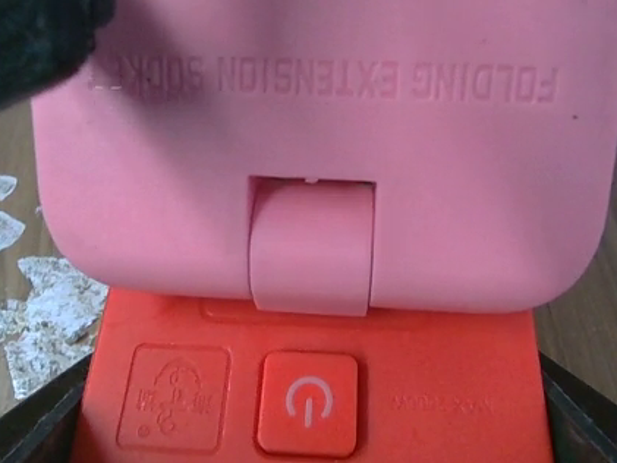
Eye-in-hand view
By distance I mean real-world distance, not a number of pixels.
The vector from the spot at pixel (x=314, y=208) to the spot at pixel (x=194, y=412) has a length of 1.2 inches.
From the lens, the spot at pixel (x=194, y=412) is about 2.8 inches away.
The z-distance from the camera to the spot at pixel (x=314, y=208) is 2.6 inches.
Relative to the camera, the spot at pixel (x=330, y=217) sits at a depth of 2.6 inches.
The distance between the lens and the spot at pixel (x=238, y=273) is 2.7 inches.
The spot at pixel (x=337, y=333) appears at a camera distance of 3.0 inches.
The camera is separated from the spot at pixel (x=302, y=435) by 2.8 inches.
